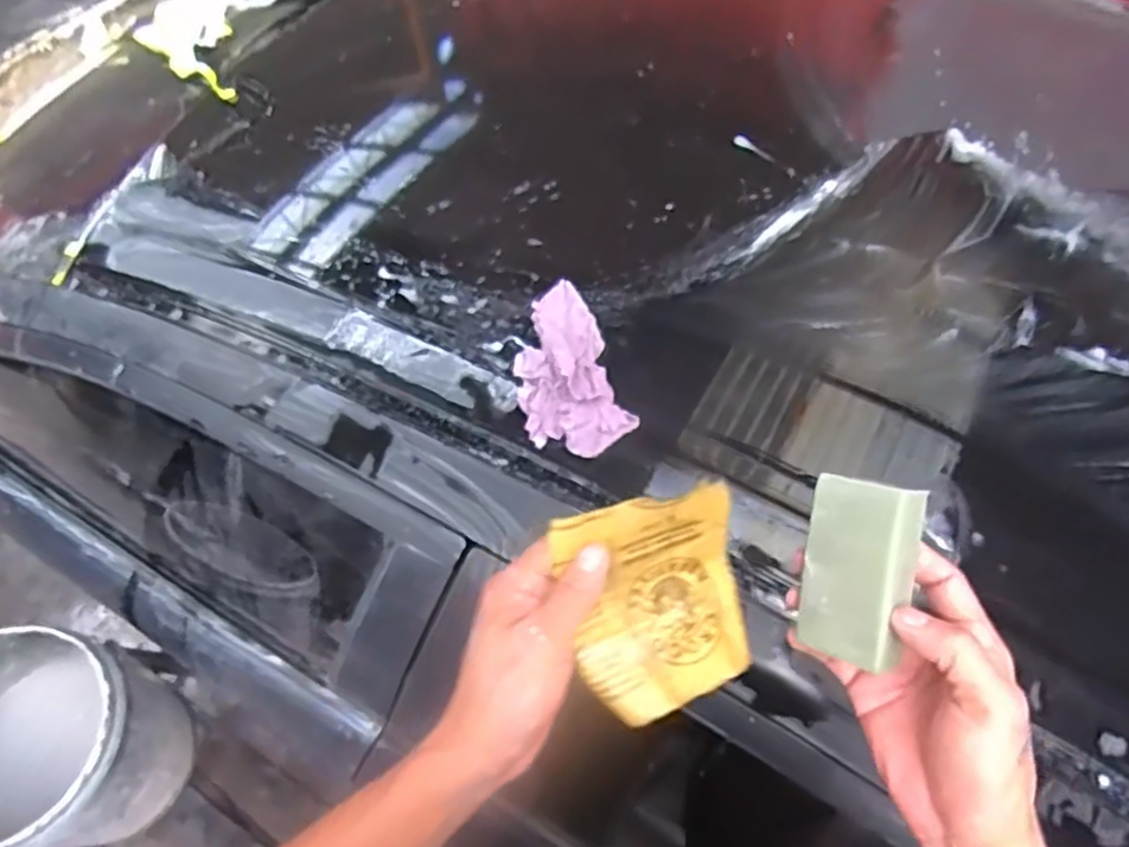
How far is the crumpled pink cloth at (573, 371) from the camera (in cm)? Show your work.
Edge pixels: (535, 301), (601, 454)
Physical size ≈ 15.1 cm
Size in pixels = sqrt((601 - 535)^2 + (454 - 301)^2) = 167 px
Focal length ≈ 710 px
Depth = focal length * physical size / size in pixels = 710 * 15.1 / 167 = 64.2 cm
